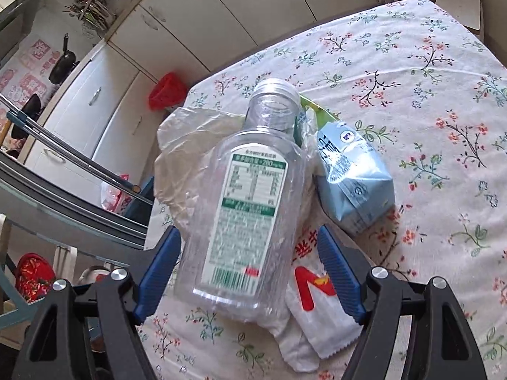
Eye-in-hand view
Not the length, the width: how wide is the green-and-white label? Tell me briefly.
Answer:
Somewhere near 0.028 meters.
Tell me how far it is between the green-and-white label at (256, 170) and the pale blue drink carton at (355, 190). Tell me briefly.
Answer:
Estimated: 0.058 meters.
